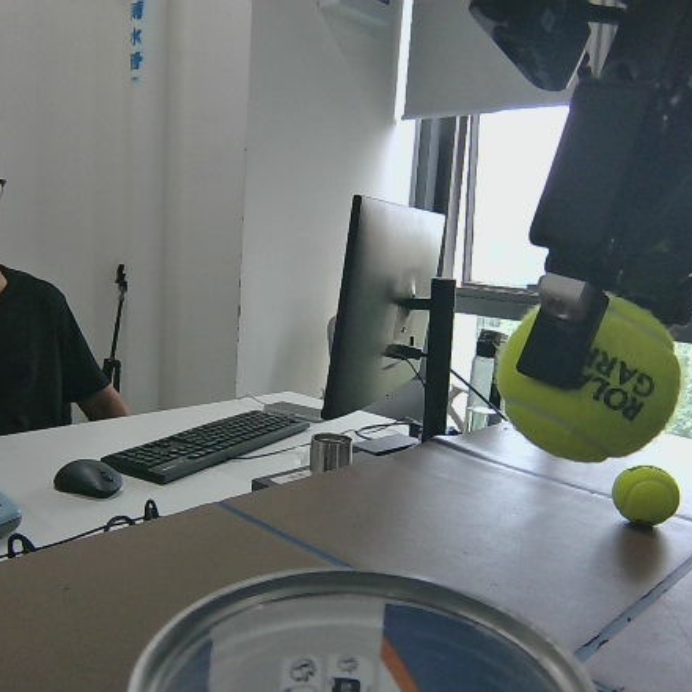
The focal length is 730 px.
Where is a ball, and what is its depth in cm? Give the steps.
Position in the image: (645, 491)
Endpoints: (645, 466), (645, 524)
Size in the image = 524 − 466 = 58 px
True size ≈ 6.2 cm
Depth = focal length × true size / size in the image = 730 × 6.2 / 58 = 78.0 cm
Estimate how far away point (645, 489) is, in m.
0.781
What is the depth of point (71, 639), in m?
0.521
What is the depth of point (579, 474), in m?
0.975
